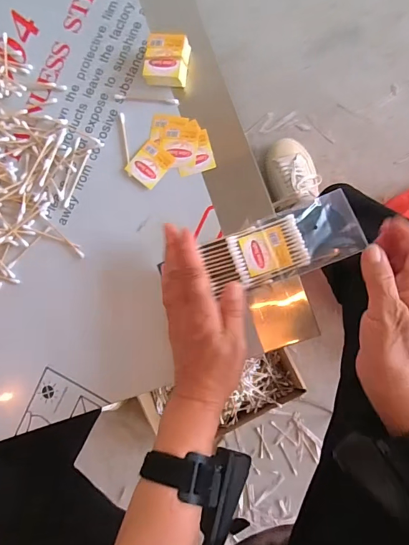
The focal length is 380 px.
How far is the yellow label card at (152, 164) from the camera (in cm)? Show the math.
Opposite edges: (158, 143), (129, 176)
Actual size ≈ 4.7 cm
Apparent size = √((158 − 129)² + (176 − 143)²) = 44 px
Depth = focal length × actual size / apparent size = 380 × 4.7 / 44 = 40.6 cm
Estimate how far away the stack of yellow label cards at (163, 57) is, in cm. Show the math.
Opposite edges: (167, 33), (167, 86)
Actual size ≈ 5.7 cm
Apparent size = 86 − 33 = 53 px
Depth = focal length × actual size / apparent size = 380 × 5.7 / 53 = 40.9 cm
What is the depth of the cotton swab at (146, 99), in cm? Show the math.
Opposite edges: (113, 97), (179, 102)
Actual size ≈ 7.1 cm
Apparent size = √((179 − 113)² + (102 − 97)²) = 66 px
Depth = focal length × actual size / apparent size = 380 × 7.1 / 66 = 40.9 cm
